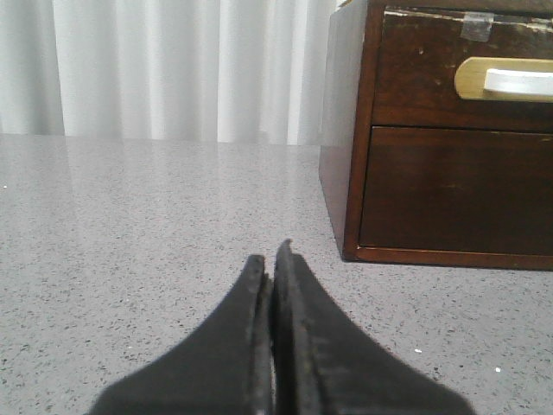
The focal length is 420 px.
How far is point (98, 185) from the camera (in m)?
0.52
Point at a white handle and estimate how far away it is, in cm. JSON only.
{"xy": [504, 81], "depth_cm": 28.3}
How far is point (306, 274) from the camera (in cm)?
10.7
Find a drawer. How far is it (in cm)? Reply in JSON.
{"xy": [458, 190], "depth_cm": 33.3}
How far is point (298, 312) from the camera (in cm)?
8.6
